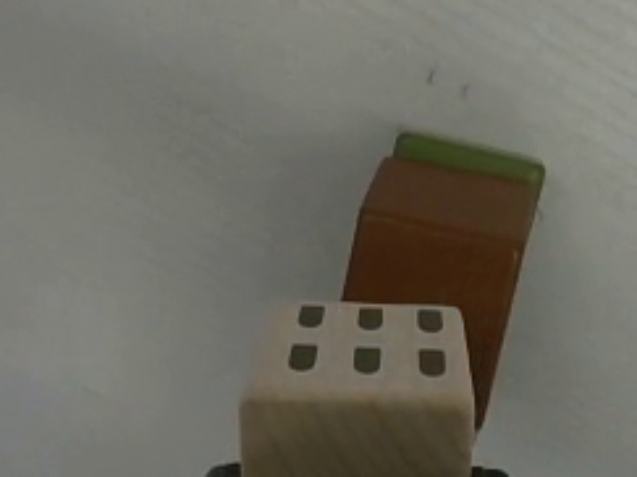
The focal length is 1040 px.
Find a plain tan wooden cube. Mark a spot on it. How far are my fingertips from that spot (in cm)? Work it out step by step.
Where the fingertips would meet: at (365, 468), depth ~ 14.9 cm
Plain tan wooden cube: at (357, 420), depth ~ 13.0 cm
Forward = object depth - fingertip depth = 13.0 - 14.9 = -1.9 cm
Right of the fingertips ~ -0.1 cm
Down from the fingertips ~ -0.8 cm
Straight-line distance = sqrt(forward**2 + right**2 + down**2) = sqrt((-1.9)**2 + (-0.1)**2 + (-0.8)**2) = 2.1 cm
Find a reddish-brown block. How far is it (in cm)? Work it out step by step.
Pixel: (444, 234)
Edge pixels: (349, 267), (510, 306)
Apparent size = sqrt((510 - 349)**2 + (306 - 267)**2) = 166 px
Physical size ~ 2.9 cm
Distance from the camera = focal length * physical size / apparent size = 1040 * 2.9 / 166 = 18.2 cm
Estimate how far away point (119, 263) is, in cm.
24.5
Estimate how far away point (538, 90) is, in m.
0.22
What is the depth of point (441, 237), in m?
0.18
